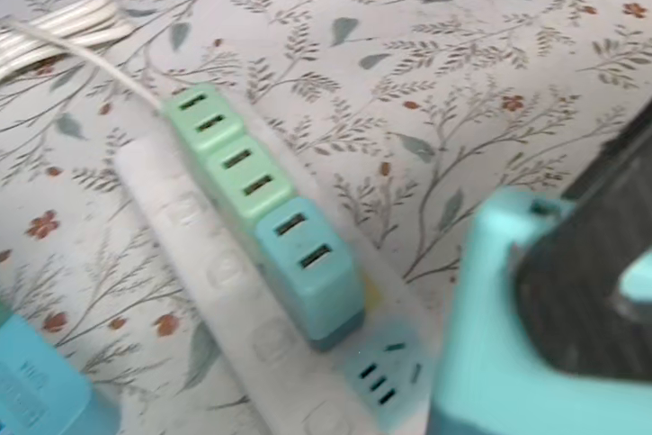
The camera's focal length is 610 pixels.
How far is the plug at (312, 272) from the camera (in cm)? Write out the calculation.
Physical span ≈ 5.6 cm
Edges: (273, 209), (350, 332)
Apparent span = √((350 − 273)² + (332 − 209)²) = 145 px
Distance from the camera = focal length × physical span / apparent span = 610 × 5.6 / 145 = 23.6 cm
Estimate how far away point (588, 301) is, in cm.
8.4
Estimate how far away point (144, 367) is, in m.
0.28
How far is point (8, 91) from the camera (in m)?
0.41
